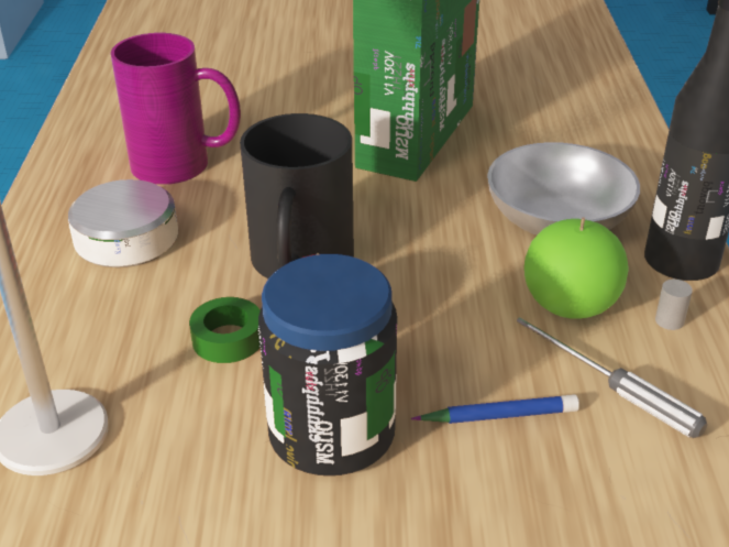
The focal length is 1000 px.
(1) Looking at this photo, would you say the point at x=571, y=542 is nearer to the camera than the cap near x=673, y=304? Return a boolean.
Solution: true
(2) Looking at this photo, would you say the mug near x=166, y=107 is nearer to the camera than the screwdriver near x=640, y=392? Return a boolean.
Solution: false
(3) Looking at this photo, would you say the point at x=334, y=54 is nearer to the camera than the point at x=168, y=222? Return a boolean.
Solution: false
